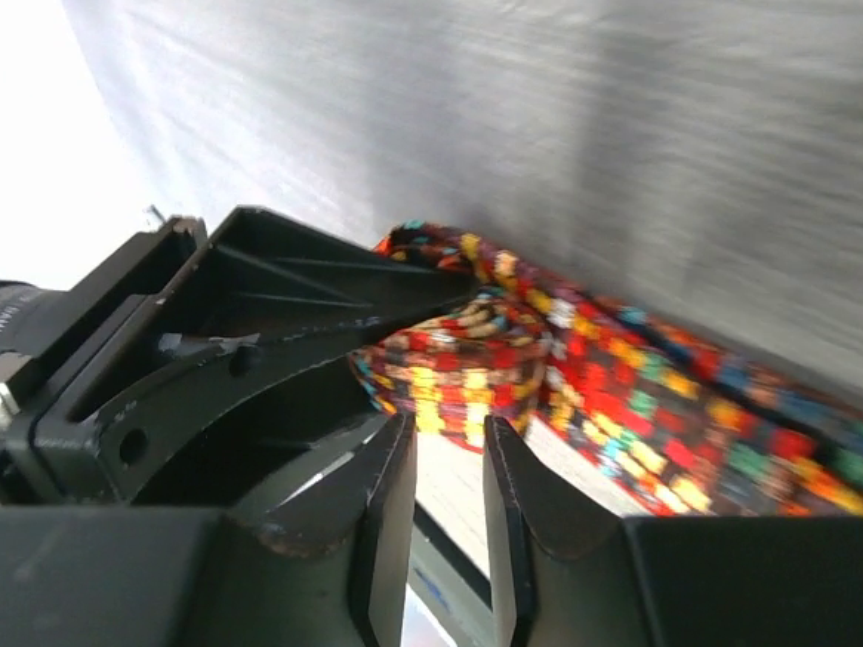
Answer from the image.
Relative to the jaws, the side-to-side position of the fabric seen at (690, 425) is 0.060 m to the right.
